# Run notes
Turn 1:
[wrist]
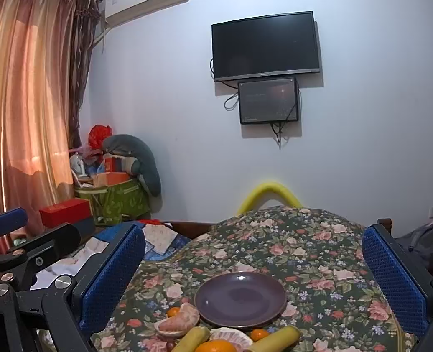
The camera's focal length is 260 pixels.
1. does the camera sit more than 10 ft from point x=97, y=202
No.
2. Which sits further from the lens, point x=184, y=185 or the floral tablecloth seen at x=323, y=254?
Point x=184, y=185.
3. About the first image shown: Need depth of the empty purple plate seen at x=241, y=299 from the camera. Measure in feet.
Approximately 1.7 ft.
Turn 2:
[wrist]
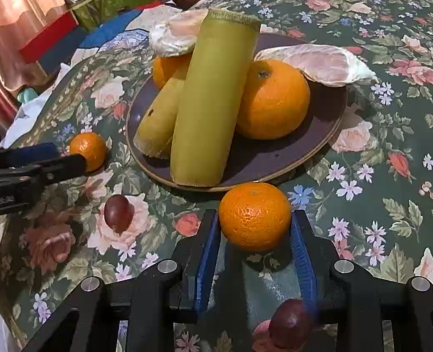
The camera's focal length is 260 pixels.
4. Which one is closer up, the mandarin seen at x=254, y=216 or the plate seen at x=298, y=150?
The mandarin.
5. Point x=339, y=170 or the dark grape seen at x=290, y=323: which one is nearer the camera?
The dark grape seen at x=290, y=323.
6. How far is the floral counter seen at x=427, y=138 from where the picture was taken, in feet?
Approximately 0.5 ft.
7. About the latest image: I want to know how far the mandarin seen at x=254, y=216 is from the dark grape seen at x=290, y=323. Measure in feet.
Approximately 0.2 ft.
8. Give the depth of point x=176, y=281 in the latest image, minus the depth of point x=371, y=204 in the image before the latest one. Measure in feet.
-4.9 ft.
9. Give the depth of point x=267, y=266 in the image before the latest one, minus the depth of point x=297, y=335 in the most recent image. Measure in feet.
1.9 ft.
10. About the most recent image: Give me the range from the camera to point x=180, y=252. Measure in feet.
Approximately 0.3 ft.
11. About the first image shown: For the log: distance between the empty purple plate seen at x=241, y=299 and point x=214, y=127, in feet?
Approximately 4.8 ft.
